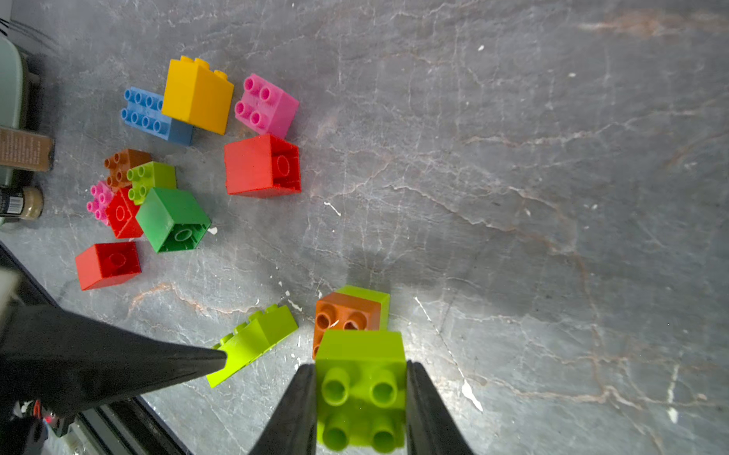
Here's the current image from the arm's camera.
1. How much more distant than the lime green brick seen at column 359, row 399 is the spare lego seen at column 262, row 165 (centimetres)? No need to be exact. Write numbers in words.
eight centimetres
2. How much more distant than pixel column 286, row 447 is pixel column 143, row 164 (centimetres)? No need to be exact. Write numbers in words.
sixteen centimetres
3. How much more distant than pixel column 648, row 36 is pixel column 301, row 32 (centimetres)? No need to be exact. Write numbers in words.
seven centimetres
4. Which is closest to the camera between pixel column 349, row 152 and pixel column 187, row 162?
pixel column 349, row 152
